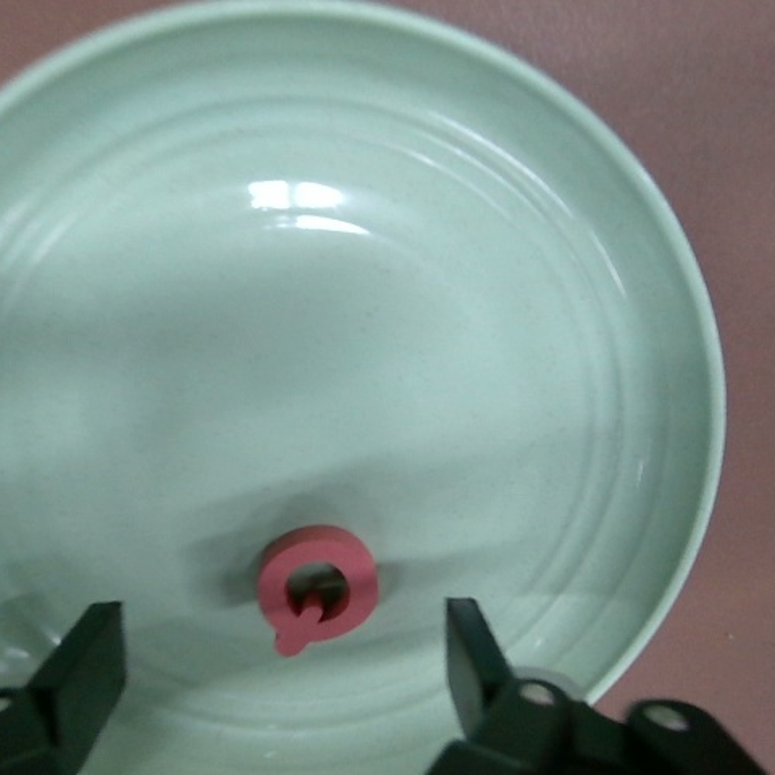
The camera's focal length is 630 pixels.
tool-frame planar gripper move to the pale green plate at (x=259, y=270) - left 5 millimetres and up 89 millimetres
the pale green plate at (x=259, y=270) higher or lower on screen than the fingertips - higher
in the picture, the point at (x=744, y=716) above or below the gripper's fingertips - below
